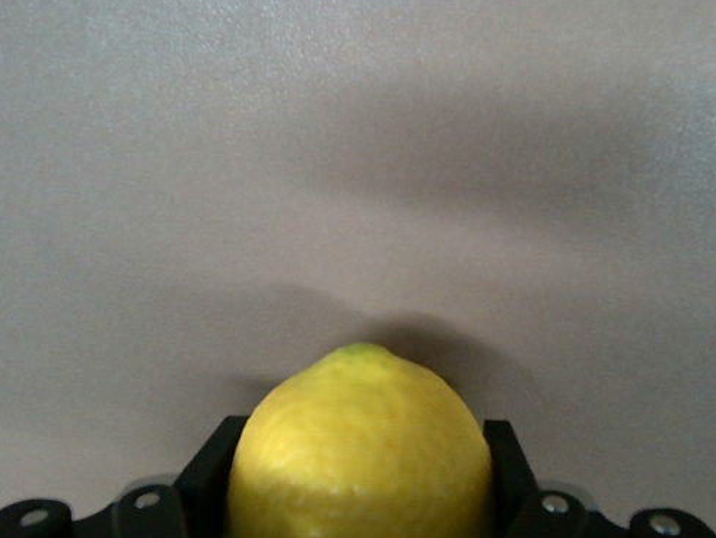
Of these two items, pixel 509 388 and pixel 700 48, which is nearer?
pixel 700 48

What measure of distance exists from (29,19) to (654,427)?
191mm

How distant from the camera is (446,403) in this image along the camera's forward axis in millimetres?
132

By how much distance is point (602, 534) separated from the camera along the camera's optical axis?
0.356 feet

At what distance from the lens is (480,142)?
134 millimetres

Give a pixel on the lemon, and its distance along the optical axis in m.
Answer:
[359,465], 0.115 m

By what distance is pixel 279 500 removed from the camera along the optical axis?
0.380 ft

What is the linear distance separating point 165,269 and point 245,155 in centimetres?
3.9

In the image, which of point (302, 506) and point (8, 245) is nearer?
point (302, 506)

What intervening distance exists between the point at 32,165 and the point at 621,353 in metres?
0.161

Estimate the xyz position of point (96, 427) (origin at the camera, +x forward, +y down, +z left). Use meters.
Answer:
(0.173, 0.046, 0.076)

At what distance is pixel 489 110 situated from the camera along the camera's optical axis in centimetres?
13.1

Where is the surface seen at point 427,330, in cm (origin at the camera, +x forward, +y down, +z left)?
(15.1, 1.6, -1.9)

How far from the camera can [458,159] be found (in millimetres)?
136

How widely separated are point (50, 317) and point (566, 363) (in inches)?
5.59

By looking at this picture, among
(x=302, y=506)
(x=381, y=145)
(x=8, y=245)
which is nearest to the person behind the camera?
(x=302, y=506)

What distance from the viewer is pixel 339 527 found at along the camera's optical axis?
0.111 meters

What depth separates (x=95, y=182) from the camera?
150mm
